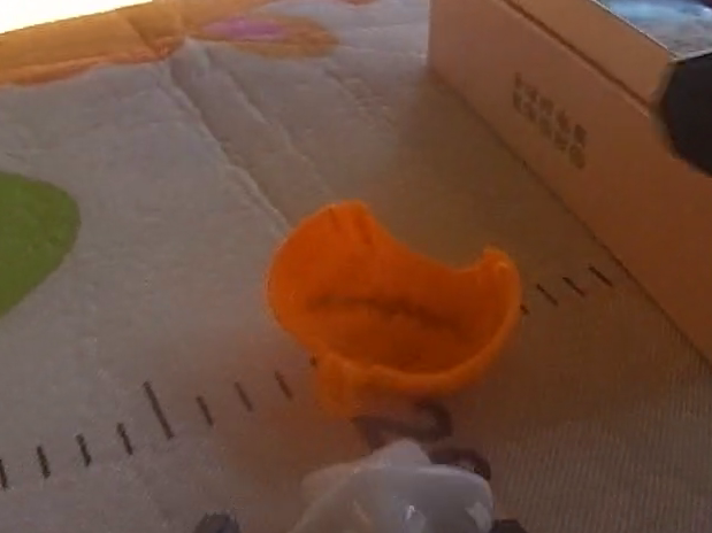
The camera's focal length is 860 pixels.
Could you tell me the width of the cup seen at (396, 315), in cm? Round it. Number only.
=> 6
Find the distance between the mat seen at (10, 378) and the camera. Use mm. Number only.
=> 203
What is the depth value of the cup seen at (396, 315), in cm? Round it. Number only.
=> 20
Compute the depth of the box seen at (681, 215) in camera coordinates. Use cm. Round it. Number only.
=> 21
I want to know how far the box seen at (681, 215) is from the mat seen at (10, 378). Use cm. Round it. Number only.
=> 18
